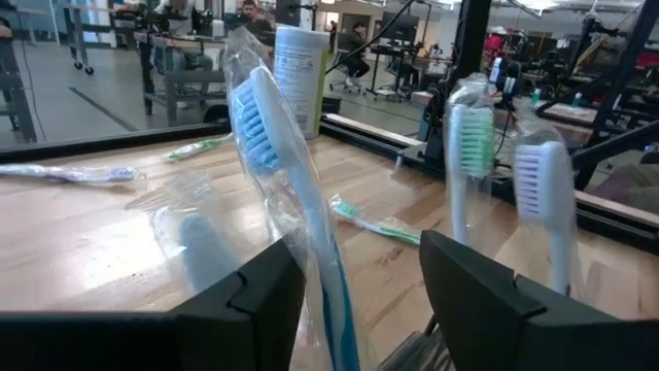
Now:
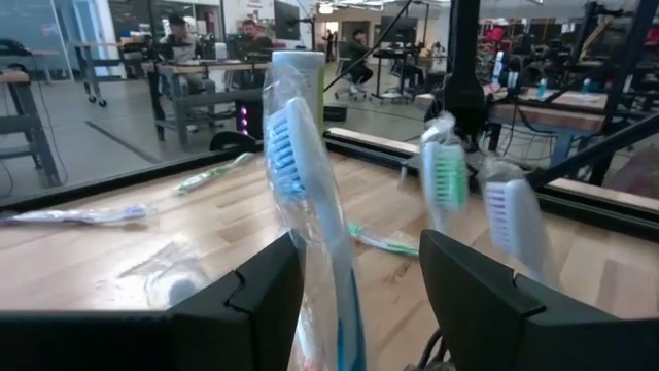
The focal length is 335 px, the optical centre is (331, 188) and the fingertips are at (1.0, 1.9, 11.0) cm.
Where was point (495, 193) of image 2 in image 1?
[530, 155]
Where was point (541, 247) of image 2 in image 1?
[570, 216]
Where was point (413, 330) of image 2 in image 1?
[405, 311]
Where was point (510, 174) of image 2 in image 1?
[548, 134]
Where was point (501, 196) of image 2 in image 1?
[536, 158]
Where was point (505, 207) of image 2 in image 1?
[538, 170]
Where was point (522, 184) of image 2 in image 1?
[561, 148]
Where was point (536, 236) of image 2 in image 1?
[567, 206]
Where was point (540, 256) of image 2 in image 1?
[568, 225]
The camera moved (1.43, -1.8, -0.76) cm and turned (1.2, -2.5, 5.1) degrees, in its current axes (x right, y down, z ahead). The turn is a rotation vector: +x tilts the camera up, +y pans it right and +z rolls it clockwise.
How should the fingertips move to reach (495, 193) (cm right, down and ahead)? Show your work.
Same point in image 1: (530, 155)
Lens distortion: small
Corrected for the turn = (530, 155) rotated by (-1.2, 2.5, -5.1) degrees = (546, 143)
Disparity in x = 546 - 495 = 51 px
Pixels from centre = 546 - 331 = 215 px
Depth = (focal length × move right - pixels from centre × move ahead) / disparity = (335 × 1.43 - 215 × (-0.76)) / 51 = (479.05 - (-163.4)) / 51 = 642.45 / 51 = 12.6 cm
Right of the camera = (x - centre x) × depth / focal length = (495 - 331) × 12.6 / 335 = 6.2 cm
Down from the camera = (y - centre y) × depth / focal length = (193 - 188) × 12.6 / 335 = 0.2 cm
Offset = (right, down, depth) - fingertips = (6.2, 0.2, 12.6) - (1.0, 1.9, 11.0) = (5.2, -1.7, 1.6) cm
Between the fingers? no
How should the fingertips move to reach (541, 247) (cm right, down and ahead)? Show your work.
Same point in image 1: (570, 216)
Lens distortion: small
Corrected for the turn = (570, 216) rotated by (-1.2, 2.5, -5.1) degrees = (595, 201)
Disparity in x = 595 - 541 = 54 px
Pixels from centre = 595 - 331 = 264 px
Depth = (focal length × move right - pixels from centre × move ahead) / disparity = (335 × 1.43 - 264 × (-0.76)) / 54 = (479.05 - (-200.64)) / 54 = 679.69 / 54 = 12.6 cm
Right of the camera = (x - centre x) × depth / focal length = (541 - 331) × 12.6 / 335 = 7.9 cm
Down from the camera = (y - centre y) × depth / focal length = (247 - 188) × 12.6 / 335 = 2.2 cm
Offset = (right, down, depth) - fingertips = (7.9, 2.2, 12.6) - (1.0, 1.9, 11.0) = (6.9, 0.3, 1.6) cm
Between the fingers? no
